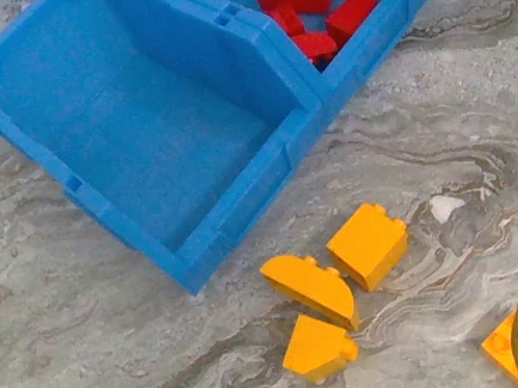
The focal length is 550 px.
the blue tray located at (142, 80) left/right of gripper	left
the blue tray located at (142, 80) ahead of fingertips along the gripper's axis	409 mm
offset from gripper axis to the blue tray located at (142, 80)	84 mm to the left, then 120 mm down
